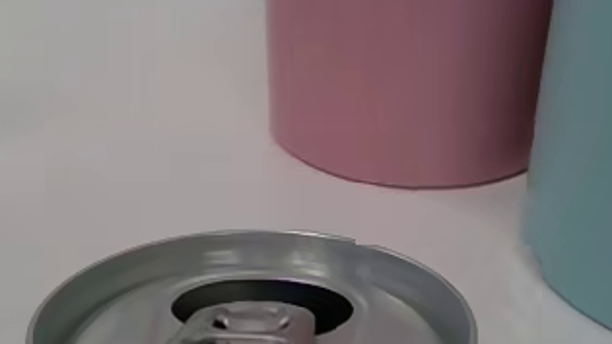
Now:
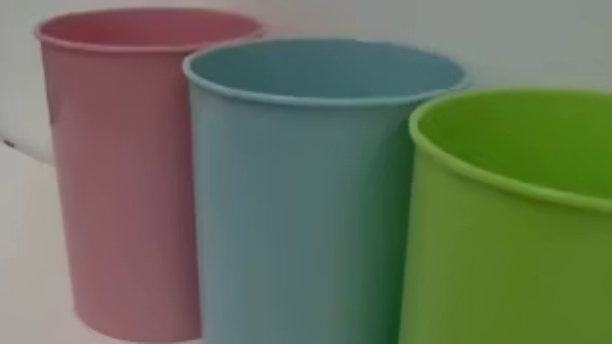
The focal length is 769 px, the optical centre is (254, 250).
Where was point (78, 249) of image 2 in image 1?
[298, 35]
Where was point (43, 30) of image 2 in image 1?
out of view
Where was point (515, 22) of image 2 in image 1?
out of view
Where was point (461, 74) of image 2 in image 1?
out of view
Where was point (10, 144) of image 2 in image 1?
out of view
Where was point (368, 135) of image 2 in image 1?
out of view
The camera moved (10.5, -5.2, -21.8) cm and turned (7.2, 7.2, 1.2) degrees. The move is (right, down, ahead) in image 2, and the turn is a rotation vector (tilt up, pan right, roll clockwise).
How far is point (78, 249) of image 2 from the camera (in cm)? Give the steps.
Match in image 1: (298, 35)
Lens distortion: small
Without the rotation = (298, 35) rotated by (-7.2, -7.2, -1.2) degrees = (198, 136)
Parallax in x = 198 - 78 = 120 px
Pixels from centre = 198 - 254 = -56 px
Depth = (focal length · move right - pixels from centre · move ahead) / parallax = (769 · 10.5 - (-56) · (-21.8)) / 120 = (8074.5 - 1220.8) / 120 = 6853.7 / 120 = 57.1 cm
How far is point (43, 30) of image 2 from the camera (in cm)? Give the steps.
Match in image 1: out of view, so can't triangulate
Estimated depth ≈ 54.4 cm
